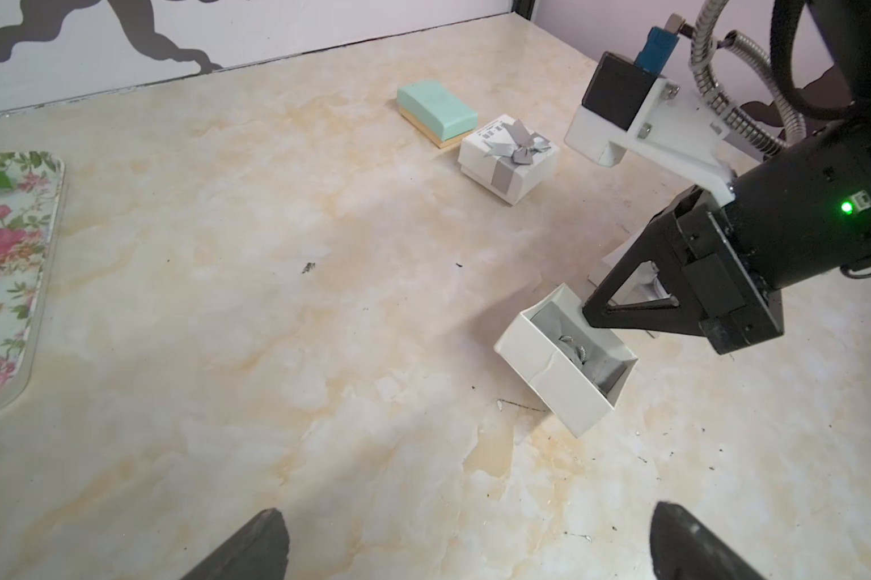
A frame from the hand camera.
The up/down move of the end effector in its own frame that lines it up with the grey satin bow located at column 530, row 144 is 2.3 in up.
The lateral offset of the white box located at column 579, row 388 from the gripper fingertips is 2.6 in to the right.
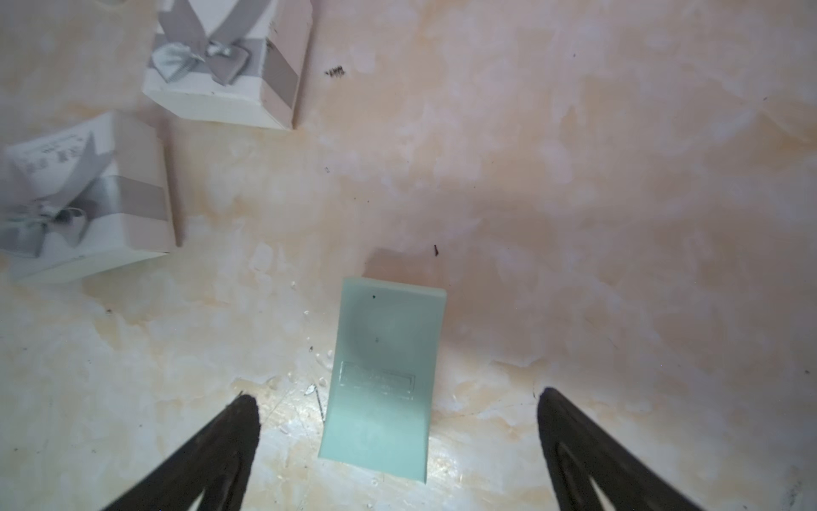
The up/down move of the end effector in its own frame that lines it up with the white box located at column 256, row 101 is 3.3 in up.
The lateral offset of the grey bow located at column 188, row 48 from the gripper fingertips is 4.4 in to the left.
